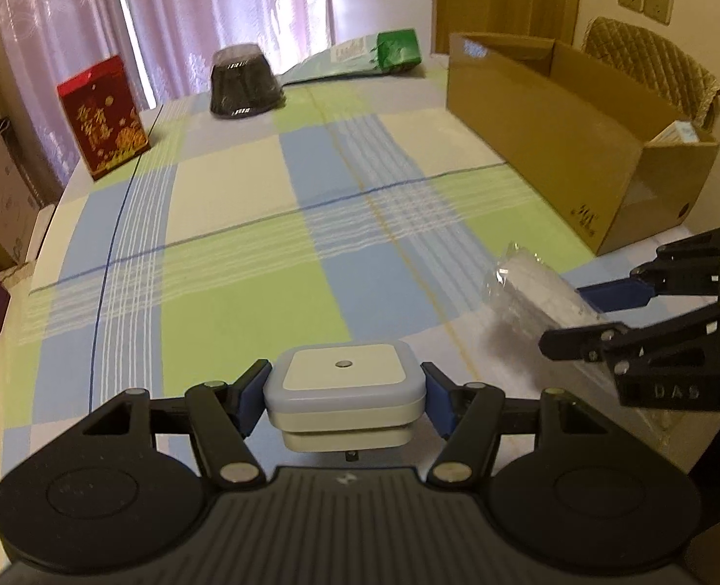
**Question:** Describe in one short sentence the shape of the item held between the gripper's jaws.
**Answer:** It is a squarish block with rounded corners and a flat top.

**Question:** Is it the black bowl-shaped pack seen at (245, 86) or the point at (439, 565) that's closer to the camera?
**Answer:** The point at (439, 565).

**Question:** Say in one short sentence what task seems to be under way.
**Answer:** A gripper is holding a small white and pale-grey device above a table, seemingly to move it or put it down.

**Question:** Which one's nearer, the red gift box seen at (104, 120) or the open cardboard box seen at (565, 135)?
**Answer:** The open cardboard box.

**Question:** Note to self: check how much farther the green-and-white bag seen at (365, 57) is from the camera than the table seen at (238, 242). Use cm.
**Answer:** 23.5 centimetres.

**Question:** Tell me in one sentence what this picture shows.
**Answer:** A black gripper holds a small white device over a table with a blue, green and white checked cloth, on which sit a red box, a dark bowl-shaped pack, a green and white bag, an open cardboard box and an item in clear plastic, with another black gripper reaching in from the right.

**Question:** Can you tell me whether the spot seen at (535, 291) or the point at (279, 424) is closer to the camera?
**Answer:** The point at (279, 424).

